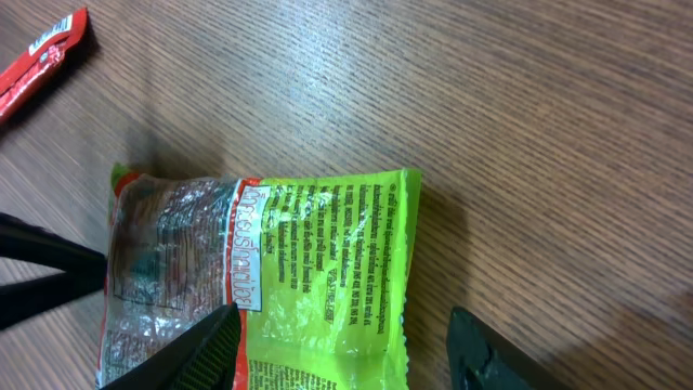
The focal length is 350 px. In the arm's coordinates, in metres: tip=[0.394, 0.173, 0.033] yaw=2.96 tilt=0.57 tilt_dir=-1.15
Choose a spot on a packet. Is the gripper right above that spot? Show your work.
Packet: pixel (289, 247)
Spot straight below the gripper: (365, 302)
Offset right in the picture: about -0.026 m
Offset up in the picture: about 0.017 m
Picture right, in the arm's axes = (cos(yaw), sin(yaw)) = (cos(2.96), sin(2.96)) = (-0.984, 0.181)
Picture up, in the arm's axes = (-sin(yaw), cos(yaw)) = (-0.181, -0.984)
Move = offset right * picture right + offset up * picture up = -0.026 * (-0.984, 0.181) + 0.017 * (-0.181, -0.984) = (0.023, -0.021) m
New position = tip + move = (0.394, 0.173) + (0.023, -0.021) = (0.417, 0.152) m
Distance to move = sqrt(0.023^2 + (-0.021)^2) = 0.031 m
Lined up (within 0.02 m)? 0.031 >= 0.02, so no
